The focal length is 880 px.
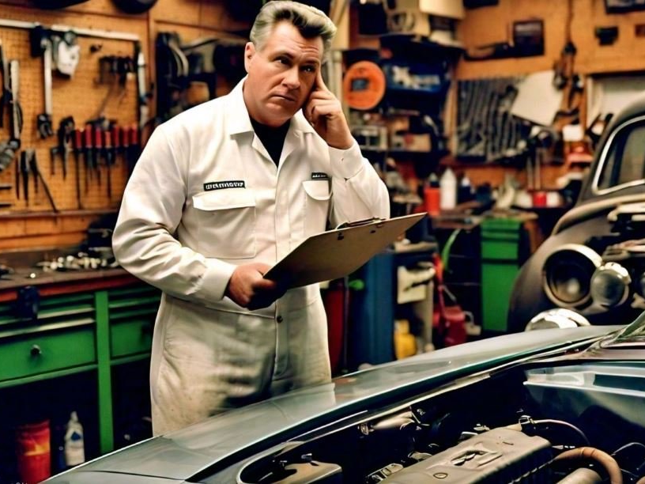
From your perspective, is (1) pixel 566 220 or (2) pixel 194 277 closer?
(2) pixel 194 277

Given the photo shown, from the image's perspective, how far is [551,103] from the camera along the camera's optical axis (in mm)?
6463

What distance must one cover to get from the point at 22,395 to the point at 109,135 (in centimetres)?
125

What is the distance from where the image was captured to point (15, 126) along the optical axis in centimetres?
382

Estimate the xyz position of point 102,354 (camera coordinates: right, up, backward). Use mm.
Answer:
(-889, -455, -3544)

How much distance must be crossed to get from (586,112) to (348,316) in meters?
2.69

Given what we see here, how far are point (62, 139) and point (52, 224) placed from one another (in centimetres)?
40

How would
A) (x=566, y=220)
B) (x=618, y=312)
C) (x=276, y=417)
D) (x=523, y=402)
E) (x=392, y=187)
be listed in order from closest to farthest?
(x=276, y=417), (x=523, y=402), (x=618, y=312), (x=566, y=220), (x=392, y=187)

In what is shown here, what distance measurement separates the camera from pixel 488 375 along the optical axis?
1801mm

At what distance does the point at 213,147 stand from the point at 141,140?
2414 millimetres

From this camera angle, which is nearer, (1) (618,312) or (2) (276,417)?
(2) (276,417)

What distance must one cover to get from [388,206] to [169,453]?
1029mm

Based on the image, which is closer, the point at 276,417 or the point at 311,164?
the point at 276,417

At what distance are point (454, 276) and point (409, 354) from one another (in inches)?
59.5

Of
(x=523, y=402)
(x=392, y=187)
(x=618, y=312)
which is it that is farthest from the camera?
(x=392, y=187)

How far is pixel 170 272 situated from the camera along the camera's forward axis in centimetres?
190

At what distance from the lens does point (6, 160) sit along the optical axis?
3.80m

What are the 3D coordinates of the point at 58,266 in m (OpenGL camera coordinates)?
(-1.10, -0.10, -3.65)

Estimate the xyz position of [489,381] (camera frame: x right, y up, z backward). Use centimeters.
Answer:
(35, -29, -182)

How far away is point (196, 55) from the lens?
14.5ft

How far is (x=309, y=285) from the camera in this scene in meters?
2.05

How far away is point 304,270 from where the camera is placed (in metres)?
1.85

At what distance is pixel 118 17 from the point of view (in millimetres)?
4301
